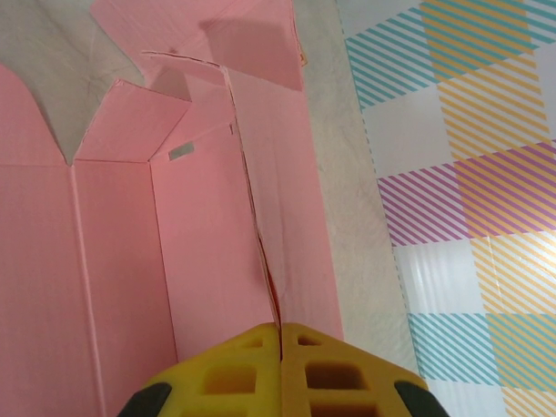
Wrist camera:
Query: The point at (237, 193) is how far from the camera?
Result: 0.153 metres
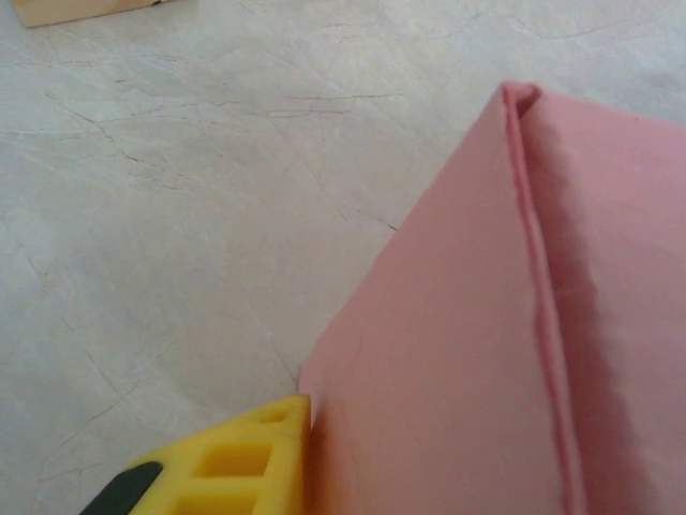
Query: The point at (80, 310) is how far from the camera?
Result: 0.113 metres
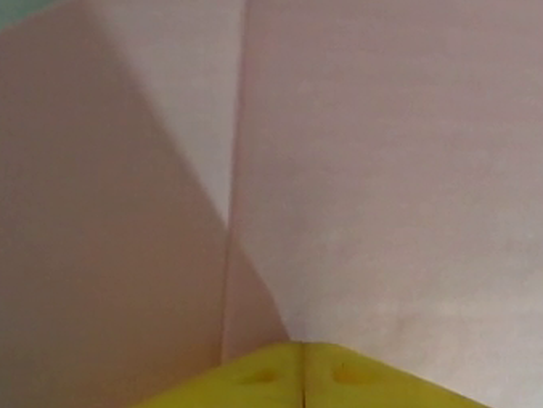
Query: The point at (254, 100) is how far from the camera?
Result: 0.082 metres
